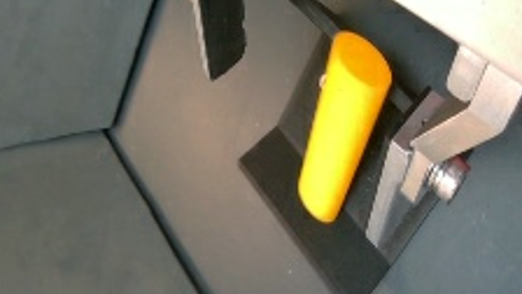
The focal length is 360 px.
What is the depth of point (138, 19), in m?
0.360
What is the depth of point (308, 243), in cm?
25.5
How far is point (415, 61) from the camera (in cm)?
24.0
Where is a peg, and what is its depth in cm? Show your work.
Position in the image: (343, 124)
Edge pixels: (314, 121), (368, 135)
Apparent span = sqrt((368 - 314)**2 + (135 - 121)**2) = 56 px
True span ~ 3.3 cm
Distance = focal length * true span / apparent span = 360 * 3.3 / 56 = 21.2 cm
